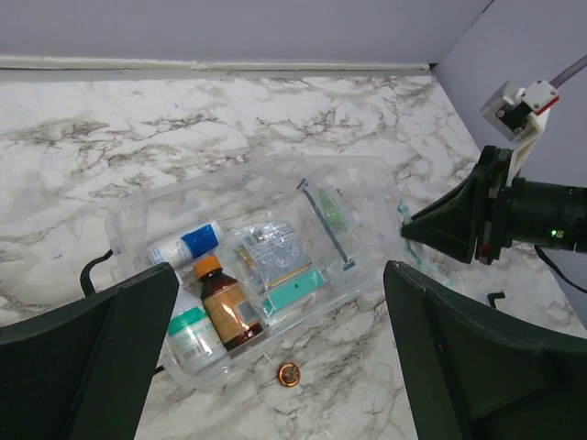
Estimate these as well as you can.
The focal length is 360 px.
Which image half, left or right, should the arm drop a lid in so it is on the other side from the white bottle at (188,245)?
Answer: right
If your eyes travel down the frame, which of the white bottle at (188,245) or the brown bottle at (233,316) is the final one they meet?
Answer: the brown bottle
